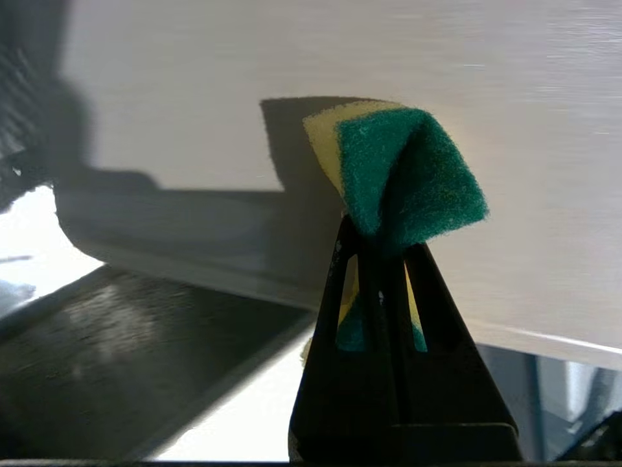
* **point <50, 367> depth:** 310 millimeters.
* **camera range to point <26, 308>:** 352 millimeters.
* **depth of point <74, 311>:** 349 millimeters.
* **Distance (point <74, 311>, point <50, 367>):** 51 millimeters.
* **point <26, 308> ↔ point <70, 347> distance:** 66 millimeters.
